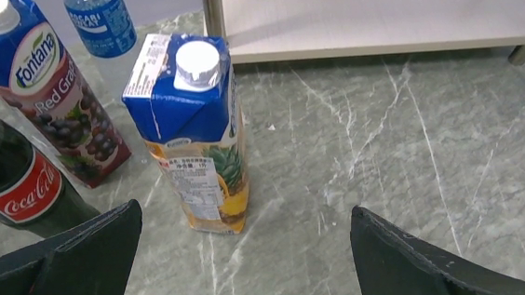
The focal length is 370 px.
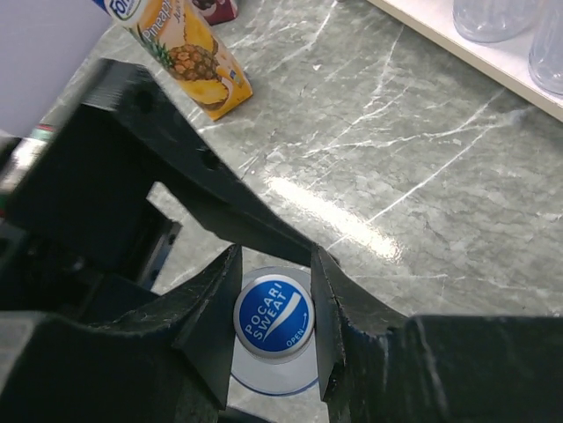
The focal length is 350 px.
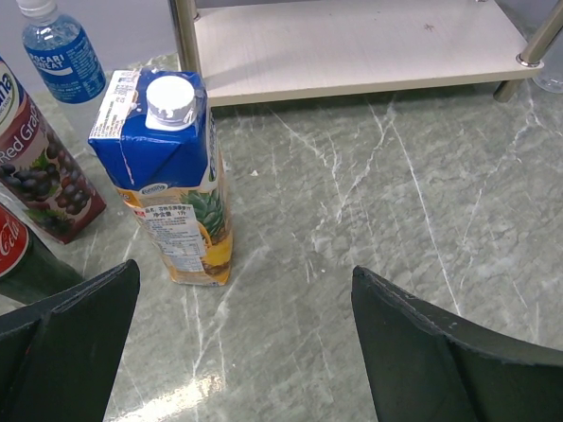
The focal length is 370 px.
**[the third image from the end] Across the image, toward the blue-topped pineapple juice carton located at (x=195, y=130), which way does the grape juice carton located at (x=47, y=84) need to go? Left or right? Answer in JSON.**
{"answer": "right"}

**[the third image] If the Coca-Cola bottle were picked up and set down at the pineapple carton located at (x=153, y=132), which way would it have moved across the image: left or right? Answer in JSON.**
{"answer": "right"}

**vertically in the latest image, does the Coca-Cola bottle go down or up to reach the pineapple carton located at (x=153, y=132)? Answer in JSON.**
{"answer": "up"}

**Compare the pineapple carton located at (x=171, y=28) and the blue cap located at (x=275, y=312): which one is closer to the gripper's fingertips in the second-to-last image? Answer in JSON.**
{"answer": "blue cap"}

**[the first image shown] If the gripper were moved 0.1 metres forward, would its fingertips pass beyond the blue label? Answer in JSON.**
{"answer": false}

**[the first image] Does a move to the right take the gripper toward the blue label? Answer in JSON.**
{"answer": false}

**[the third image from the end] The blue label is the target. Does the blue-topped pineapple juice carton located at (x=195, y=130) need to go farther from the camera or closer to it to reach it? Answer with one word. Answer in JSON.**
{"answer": "farther"}

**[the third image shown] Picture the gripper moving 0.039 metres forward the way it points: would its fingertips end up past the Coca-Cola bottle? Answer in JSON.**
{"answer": false}

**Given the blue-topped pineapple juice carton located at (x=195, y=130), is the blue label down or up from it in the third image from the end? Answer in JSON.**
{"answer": "up"}

